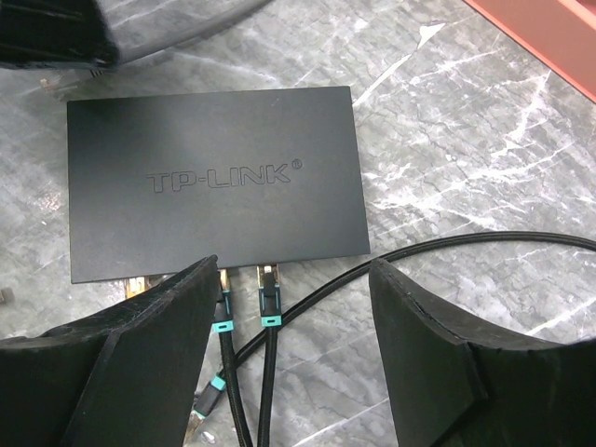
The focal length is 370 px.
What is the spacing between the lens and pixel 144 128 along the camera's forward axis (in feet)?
0.66

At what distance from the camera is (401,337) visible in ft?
0.32

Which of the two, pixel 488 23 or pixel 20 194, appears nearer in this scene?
pixel 20 194

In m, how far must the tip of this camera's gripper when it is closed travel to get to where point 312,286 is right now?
0.08

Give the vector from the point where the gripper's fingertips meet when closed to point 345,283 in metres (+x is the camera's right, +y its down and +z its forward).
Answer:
(0.029, 0.019, 0.072)

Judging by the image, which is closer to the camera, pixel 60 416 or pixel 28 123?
pixel 60 416

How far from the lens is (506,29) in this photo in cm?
25.9

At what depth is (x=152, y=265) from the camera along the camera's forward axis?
0.627 feet

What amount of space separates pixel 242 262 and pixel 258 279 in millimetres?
15

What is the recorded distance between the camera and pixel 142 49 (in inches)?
9.10

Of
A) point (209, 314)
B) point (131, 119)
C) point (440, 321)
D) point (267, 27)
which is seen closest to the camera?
point (440, 321)

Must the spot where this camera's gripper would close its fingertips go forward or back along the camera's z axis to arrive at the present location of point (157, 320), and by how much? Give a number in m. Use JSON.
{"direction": "back", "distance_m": 0.059}

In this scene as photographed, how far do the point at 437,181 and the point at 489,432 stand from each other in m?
0.20

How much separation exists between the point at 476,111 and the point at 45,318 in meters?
0.30

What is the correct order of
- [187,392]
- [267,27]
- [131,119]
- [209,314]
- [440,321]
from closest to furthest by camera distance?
[440,321] < [187,392] < [209,314] < [131,119] < [267,27]

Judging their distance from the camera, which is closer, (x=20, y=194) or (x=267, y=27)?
(x=20, y=194)

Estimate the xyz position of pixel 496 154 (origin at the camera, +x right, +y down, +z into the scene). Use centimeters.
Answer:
(13.0, -4.6, 24.7)

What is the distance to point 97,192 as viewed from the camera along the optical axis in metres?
0.19

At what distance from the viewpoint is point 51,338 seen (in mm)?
68

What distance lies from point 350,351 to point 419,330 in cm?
14.8

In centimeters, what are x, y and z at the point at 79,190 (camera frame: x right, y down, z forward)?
(-11.9, -1.7, 19.3)

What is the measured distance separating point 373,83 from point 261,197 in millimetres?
115

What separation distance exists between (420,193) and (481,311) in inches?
3.34

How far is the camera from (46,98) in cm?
22.2

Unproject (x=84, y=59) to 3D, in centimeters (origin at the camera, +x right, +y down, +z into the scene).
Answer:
(-11.5, -8.5, 18.9)

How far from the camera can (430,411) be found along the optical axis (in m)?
0.08

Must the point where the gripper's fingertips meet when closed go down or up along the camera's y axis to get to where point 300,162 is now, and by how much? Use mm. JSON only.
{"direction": "up", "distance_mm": 52}
